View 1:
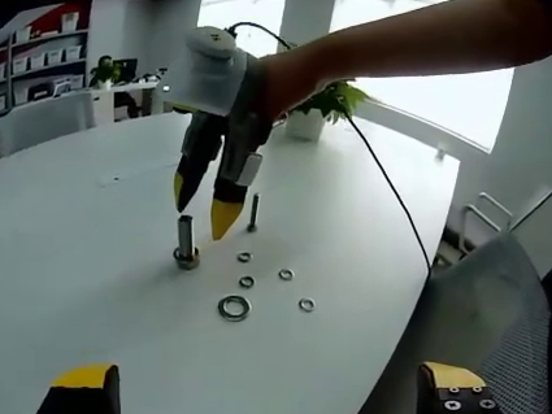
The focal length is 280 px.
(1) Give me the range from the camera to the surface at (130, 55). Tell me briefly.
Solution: 154.9 inches, roughly.
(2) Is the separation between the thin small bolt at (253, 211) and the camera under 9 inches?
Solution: no
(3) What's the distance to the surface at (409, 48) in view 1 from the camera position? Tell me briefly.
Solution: 8.5 inches.
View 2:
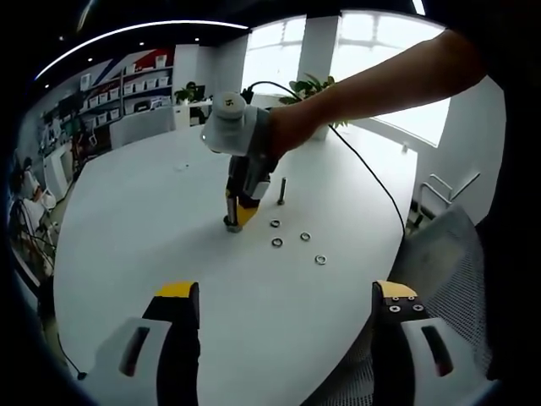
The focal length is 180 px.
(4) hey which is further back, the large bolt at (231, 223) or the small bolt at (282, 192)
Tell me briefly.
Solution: The small bolt, by depth.
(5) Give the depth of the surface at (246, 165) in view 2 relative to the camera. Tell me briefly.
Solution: 10.6 inches from the camera.
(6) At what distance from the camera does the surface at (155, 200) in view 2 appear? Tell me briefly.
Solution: Maybe 13.3 inches.
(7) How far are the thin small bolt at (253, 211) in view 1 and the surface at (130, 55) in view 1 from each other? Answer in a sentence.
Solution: I'd say 204.6 inches.
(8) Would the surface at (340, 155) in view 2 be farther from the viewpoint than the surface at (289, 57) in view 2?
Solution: no
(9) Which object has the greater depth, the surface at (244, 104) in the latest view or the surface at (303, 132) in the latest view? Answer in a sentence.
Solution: The surface at (303, 132) in the latest view is more distant.
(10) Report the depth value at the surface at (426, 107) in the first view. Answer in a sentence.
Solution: It's roughly 84.4 inches from the lens.
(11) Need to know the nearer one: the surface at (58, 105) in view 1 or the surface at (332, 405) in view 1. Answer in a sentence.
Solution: It looks like the surface at (332, 405) in view 1 is nearer.
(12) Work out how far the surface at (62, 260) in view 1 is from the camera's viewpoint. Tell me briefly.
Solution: Approximately 11.3 inches.
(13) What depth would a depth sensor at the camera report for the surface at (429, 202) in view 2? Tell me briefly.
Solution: Approximately 44.8 inches.
